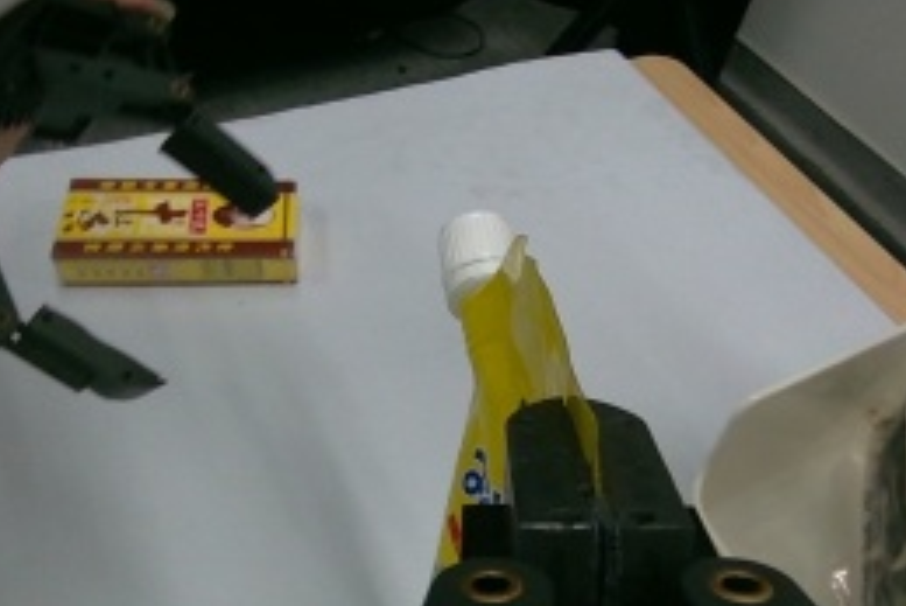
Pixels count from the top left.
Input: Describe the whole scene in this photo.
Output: A dark gripper holds a yellow package with a white cap above a table covered in a pale sheet. A yellow and brown box lies to the left near another dark gripper, and part of a whitish container shows at the lower right. The floor beyond the table is dark.
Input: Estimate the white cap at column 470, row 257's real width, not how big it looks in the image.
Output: About 21 mm, judging by the image.
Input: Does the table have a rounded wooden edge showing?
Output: Yes, a strip of light wood shows along the table's right side.
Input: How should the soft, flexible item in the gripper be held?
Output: Gently, without squeezing it hard.
